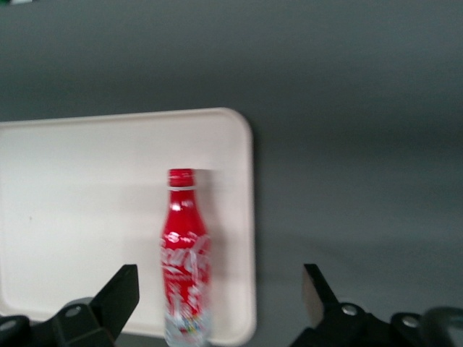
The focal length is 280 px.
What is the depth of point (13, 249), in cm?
38.8
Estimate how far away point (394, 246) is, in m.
0.293
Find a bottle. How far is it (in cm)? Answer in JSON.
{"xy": [186, 253], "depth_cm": 28.2}
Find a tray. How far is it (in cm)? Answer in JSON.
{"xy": [79, 217], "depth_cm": 36.6}
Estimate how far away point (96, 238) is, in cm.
36.2
